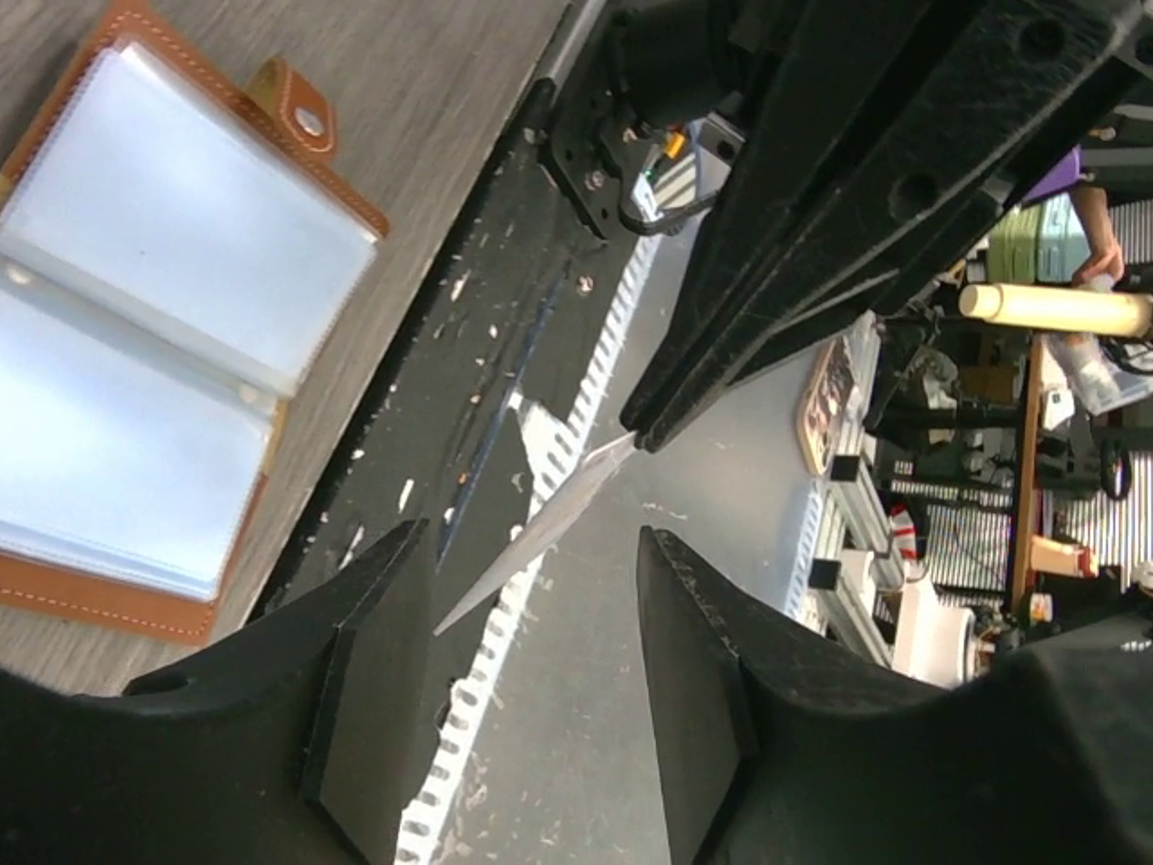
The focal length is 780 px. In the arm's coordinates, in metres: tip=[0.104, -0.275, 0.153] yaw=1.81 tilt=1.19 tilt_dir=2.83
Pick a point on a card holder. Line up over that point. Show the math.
Card holder: at (44, 476)
Going straight down, the gripper lands at: (178, 509)
Error right in the image ≈ -0.036 m
Error up in the image ≈ 0.010 m
Image right, in the arm's axes = (cos(yaw), sin(yaw)) = (cos(1.81), sin(1.81)) = (-0.237, 0.972)
Image up, in the arm's axes = (-sin(yaw), cos(yaw)) = (-0.972, -0.237)
Move = error right × image right + error up × image up = -0.036 × (-0.237, 0.972) + 0.010 × (-0.972, -0.237) = (-0.001, -0.037) m
Target = tip + move = (0.104, -0.275) + (-0.001, -0.037) = (0.103, -0.312) m
Distance to move = √((-0.001)² + (-0.037)²) = 0.037 m
Lined up already (within 0.02 m)? 0.037 ≥ 0.02, so no
